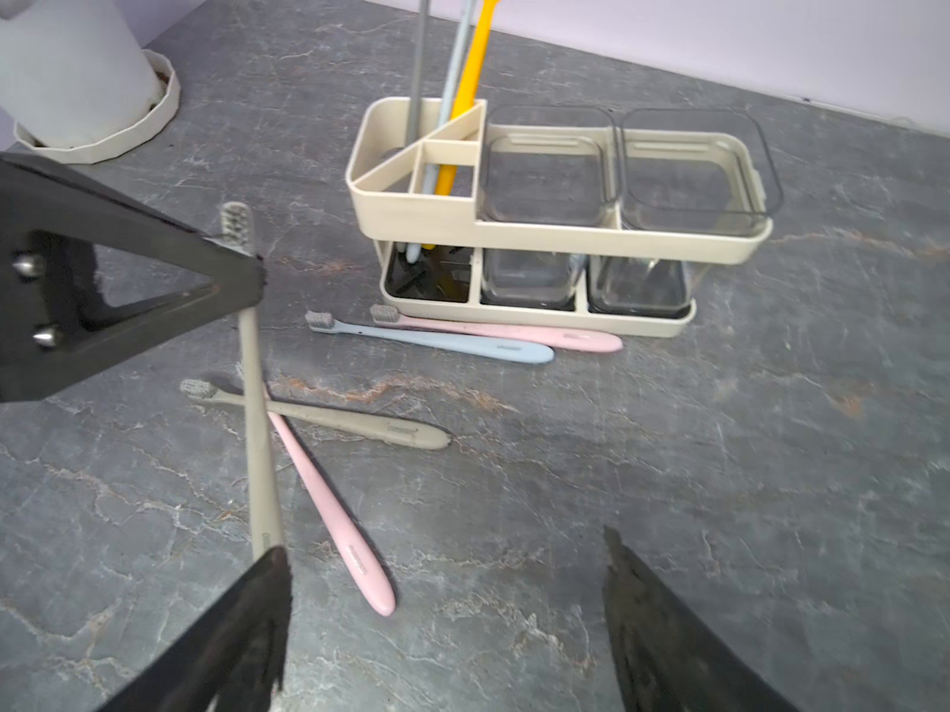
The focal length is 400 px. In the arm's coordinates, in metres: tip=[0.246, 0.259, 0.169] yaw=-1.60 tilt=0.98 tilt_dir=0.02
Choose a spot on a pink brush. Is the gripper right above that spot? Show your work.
Pink brush: pixel (519, 335)
Spot straight below the gripper: (464, 584)
Gap right in the image ≈ 0.043 m
Gap up in the image ≈ 0.149 m
Image right, in the arm's axes = (cos(yaw), sin(yaw)) = (cos(-1.60), sin(-1.60)) = (-0.029, -1.000)
Image up, in the arm's axes = (-sin(yaw), cos(yaw)) = (1.000, -0.029)
Move = gap right × image right + gap up × image up = 0.043 × (-0.029, -1.000) + 0.149 × (1.000, -0.029) = (0.148, -0.047) m
Target = tip + move = (0.246, 0.259) + (0.148, -0.047) = (0.394, 0.212) m
Distance to move = √(0.148² + (-0.047)²) = 0.155 m
Lined up (within 0.02 m)? 0.155 ≥ 0.02, so no
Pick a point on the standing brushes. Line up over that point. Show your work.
Standing brushes: pixel (469, 81)
Spot straight below the gripper: (464, 584)
Gap right in the image ≈ 0.009 m
Gap up in the image ≈ 0.218 m
Image right, in the arm's axes = (cos(yaw), sin(yaw)) = (cos(-1.60), sin(-1.60)) = (-0.029, -1.000)
Image up, in the arm's axes = (-sin(yaw), cos(yaw)) = (1.000, -0.029)
Move = gap right × image right + gap up × image up = 0.009 × (-0.029, -1.000) + 0.218 × (1.000, -0.029) = (0.218, -0.015) m
Target = tip + move = (0.246, 0.259) + (0.218, -0.015) = (0.464, 0.244) m
Distance to move = √(0.218² + (-0.015)²) = 0.219 m
Lined up before the move (within 0.02 m)? 0.219 ≥ 0.02, so no
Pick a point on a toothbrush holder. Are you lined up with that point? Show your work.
Toothbrush holder: pixel (613, 240)
Spot straight below the gripper: (464, 584)
Gap right in the image ≈ 0.086 m
Gap up in the image ≈ 0.155 m
Image right, in the arm's axes = (cos(yaw), sin(yaw)) = (cos(-1.60), sin(-1.60)) = (-0.029, -1.000)
Image up, in the arm's axes = (-sin(yaw), cos(yaw)) = (1.000, -0.029)
Move = gap right × image right + gap up × image up = 0.086 × (-0.029, -1.000) + 0.155 × (1.000, -0.029) = (0.153, -0.090) m
Target = tip + move = (0.246, 0.259) + (0.153, -0.090) = (0.399, 0.169) m
Distance to move = √(0.153² + (-0.090)²) = 0.178 m
Lined up (within 0.02 m)? 0.178 ≥ 0.02, so no
